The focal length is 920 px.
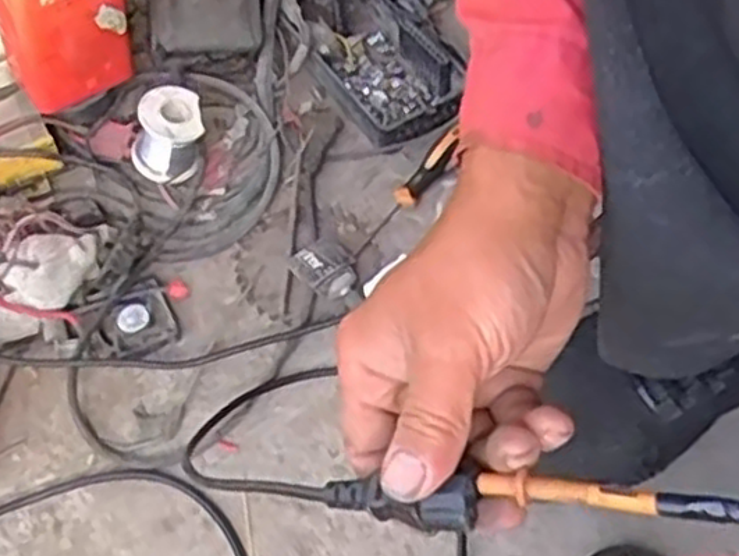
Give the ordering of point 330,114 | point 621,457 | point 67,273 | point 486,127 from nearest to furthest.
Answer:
point 486,127 → point 621,457 → point 67,273 → point 330,114

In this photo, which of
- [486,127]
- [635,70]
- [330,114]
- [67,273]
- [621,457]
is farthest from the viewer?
[330,114]

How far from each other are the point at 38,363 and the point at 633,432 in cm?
38.1

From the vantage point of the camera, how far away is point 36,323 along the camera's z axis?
25.16 inches

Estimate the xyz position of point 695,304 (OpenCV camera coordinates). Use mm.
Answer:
(149, 11, 436)

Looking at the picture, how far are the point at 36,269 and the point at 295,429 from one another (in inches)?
8.41

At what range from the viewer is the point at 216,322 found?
2.157ft

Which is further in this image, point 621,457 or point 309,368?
point 309,368

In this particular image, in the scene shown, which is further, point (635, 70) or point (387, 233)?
point (387, 233)

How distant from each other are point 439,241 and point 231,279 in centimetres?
34.1

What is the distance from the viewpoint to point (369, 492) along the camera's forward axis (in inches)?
14.66

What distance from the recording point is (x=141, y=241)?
0.69m

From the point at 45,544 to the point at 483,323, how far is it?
0.36 meters

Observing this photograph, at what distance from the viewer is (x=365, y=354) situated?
374 mm

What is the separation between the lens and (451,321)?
1.138 feet

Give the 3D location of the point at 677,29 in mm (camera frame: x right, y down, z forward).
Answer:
(115, -93, 345)

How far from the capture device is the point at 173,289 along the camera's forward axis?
66.4 centimetres

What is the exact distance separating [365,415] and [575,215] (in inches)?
4.64

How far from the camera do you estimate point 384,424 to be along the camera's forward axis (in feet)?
1.26

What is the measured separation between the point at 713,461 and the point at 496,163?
0.30 m

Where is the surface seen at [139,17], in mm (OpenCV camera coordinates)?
(-216, -245, 835)

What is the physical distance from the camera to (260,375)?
2.066 feet

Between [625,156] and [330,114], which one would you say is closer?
[625,156]
